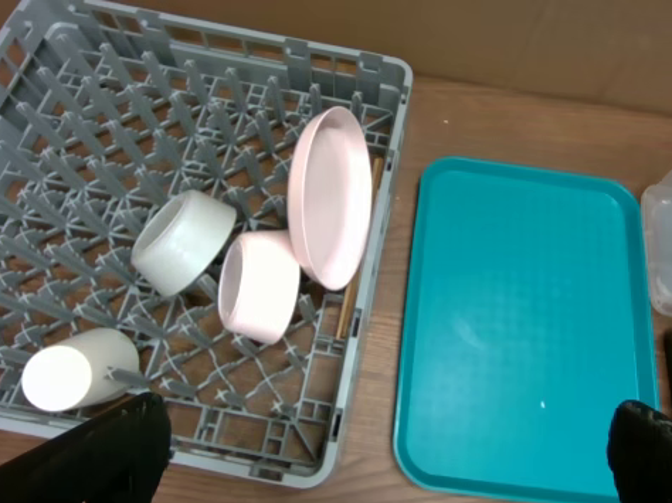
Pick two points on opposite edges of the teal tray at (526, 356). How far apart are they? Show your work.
Real size ≈ 30.4 cm
Edges: (404, 320), (652, 347)
Apparent size = √((652 - 404)² + (347 - 320)²) = 249 px
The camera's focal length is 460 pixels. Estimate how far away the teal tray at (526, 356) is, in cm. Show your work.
Distance = focal length × real size / apparent size = 460 × 30.4 / 249 = 56.2 cm
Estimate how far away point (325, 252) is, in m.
0.475
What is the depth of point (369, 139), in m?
0.632
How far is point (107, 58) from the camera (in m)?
0.564
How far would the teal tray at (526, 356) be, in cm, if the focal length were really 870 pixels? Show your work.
Distance = focal length × real size / apparent size = 870 × 30.4 / 249 = 106.2 cm
